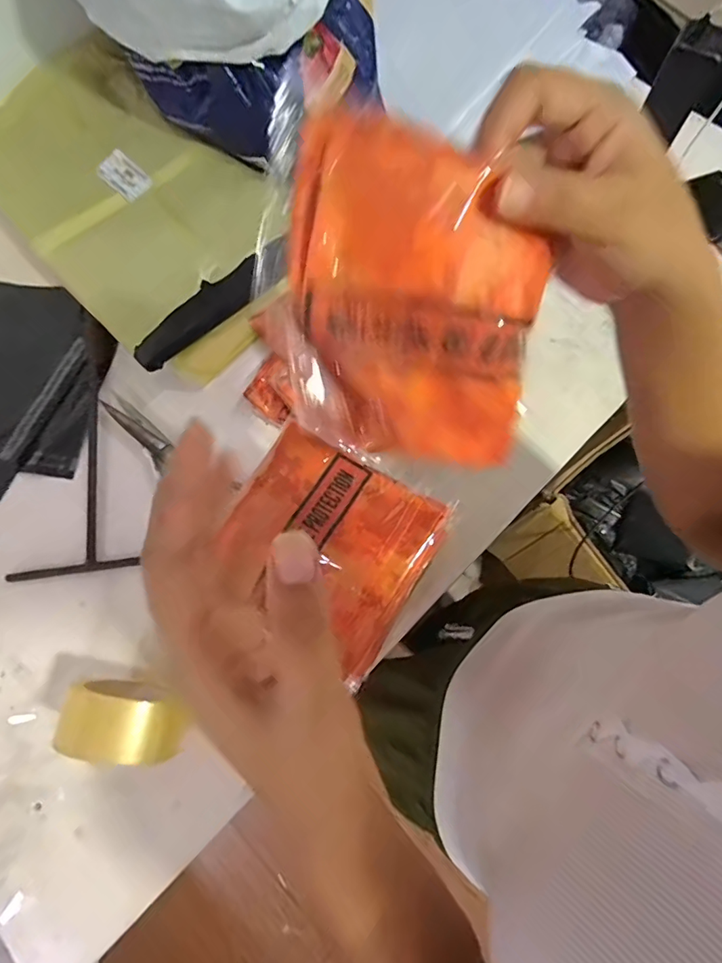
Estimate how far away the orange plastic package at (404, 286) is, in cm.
20.5
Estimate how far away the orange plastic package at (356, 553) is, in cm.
31.5
